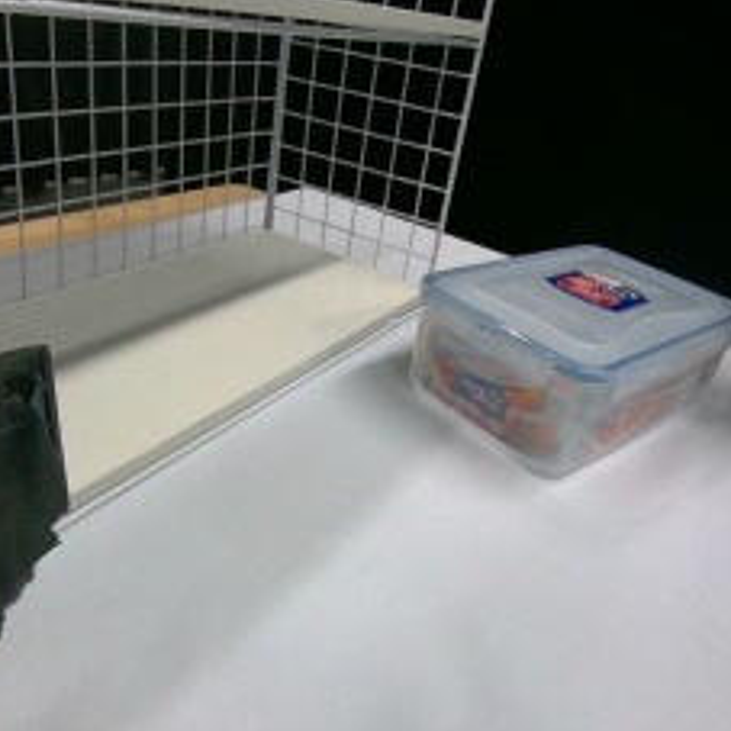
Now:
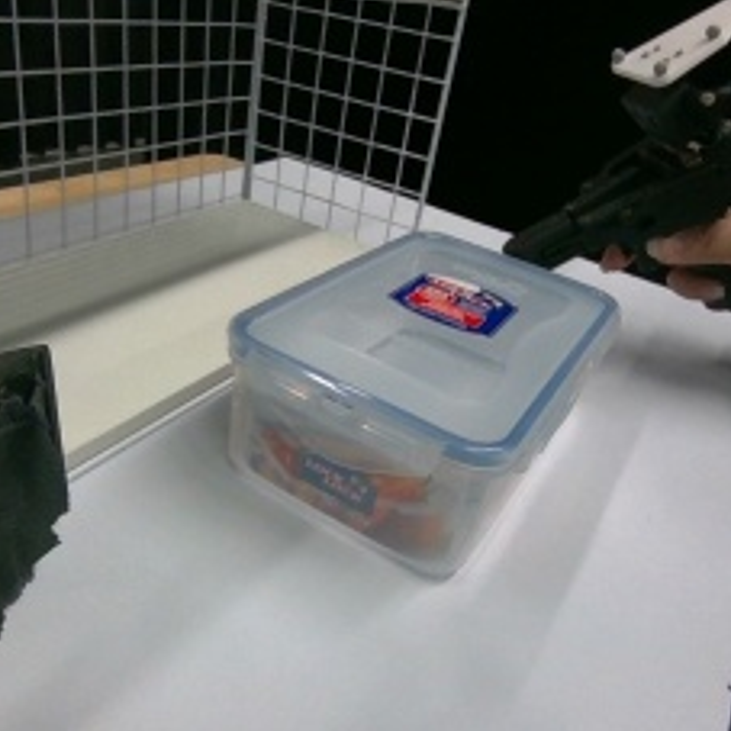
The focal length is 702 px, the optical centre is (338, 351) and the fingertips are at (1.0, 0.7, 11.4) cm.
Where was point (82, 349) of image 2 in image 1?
[115, 375]
